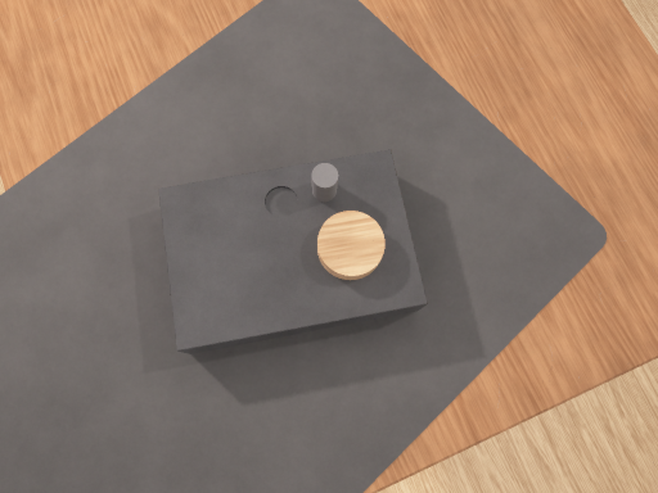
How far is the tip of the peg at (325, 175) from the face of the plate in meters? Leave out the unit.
0.027
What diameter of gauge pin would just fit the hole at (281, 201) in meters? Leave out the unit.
0.023
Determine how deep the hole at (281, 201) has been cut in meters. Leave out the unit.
0.003
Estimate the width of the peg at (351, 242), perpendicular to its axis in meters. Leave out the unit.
0.044
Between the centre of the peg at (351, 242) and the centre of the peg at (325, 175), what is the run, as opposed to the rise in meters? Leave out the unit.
0.045
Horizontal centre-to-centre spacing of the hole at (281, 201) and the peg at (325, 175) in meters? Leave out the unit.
0.031
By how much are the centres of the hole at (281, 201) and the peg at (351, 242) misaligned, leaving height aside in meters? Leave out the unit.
0.057
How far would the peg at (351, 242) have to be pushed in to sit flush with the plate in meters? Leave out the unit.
0.014
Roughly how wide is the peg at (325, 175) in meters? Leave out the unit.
0.017
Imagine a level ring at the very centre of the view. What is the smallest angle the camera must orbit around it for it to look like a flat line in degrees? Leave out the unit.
75
